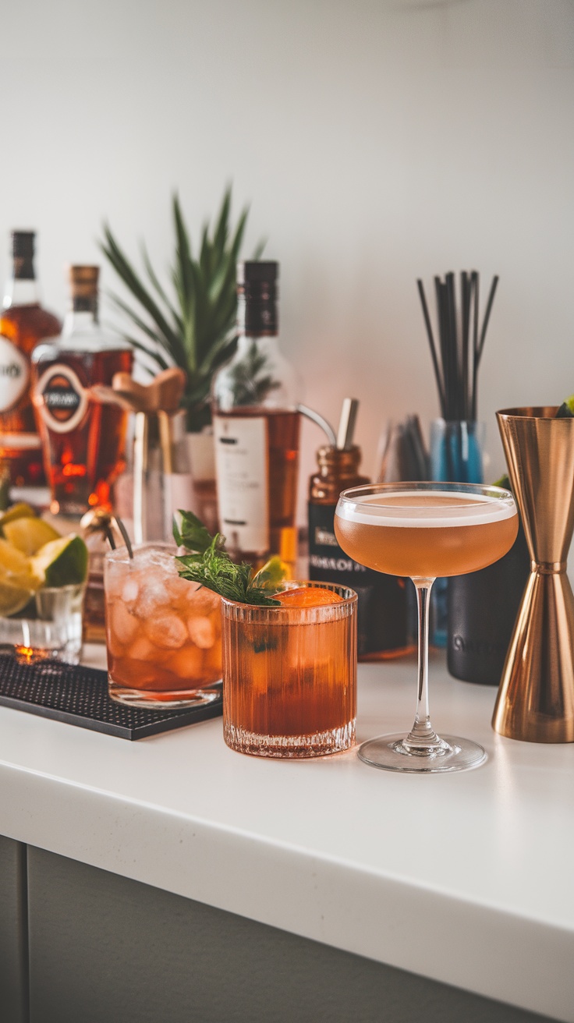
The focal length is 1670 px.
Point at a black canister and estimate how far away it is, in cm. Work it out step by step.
Location: (486, 616)
Endpoints: (462, 679), (521, 526)
Apparent size = sqrt((521 - 462)**2 + (679 - 526)**2) = 164 px
Actual size ~ 10.4 cm
Depth = focal length * actual size / apparent size = 1670 * 10.4 / 164 = 105.9 cm
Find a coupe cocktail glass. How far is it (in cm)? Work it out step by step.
Location: (423, 557)
Endpoints: (420, 771), (426, 483)
Apparent size = sqrt((426 - 420)**2 + (771 - 483)**2) = 288 px
Actual size ~ 15.8 cm
Depth = focal length * actual size / apparent size = 1670 * 15.8 / 288 = 91.6 cm
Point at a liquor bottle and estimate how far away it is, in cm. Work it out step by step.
Location: (258, 428)
Endpoints: (255, 262), (258, 563)
Apparent size = sqrt((258 - 255)**2 + (563 - 262)**2) = 301 px
Actual size ~ 21.3 cm
Depth = focal length * actual size / apparent size = 1670 * 21.3 / 301 = 118.2 cm
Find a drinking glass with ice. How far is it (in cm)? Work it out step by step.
Location: (160, 631)
Endpoints: (137, 547), (180, 705)
Apparent size = sqrt((180 - 137)**2 + (705 - 547)**2) = 164 px
Actual size ~ 9.8 cm
Depth = focal length * actual size / apparent size = 1670 * 9.8 / 164 = 99.8 cm
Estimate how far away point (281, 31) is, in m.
1.27
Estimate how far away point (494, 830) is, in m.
0.83
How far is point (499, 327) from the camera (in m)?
1.15
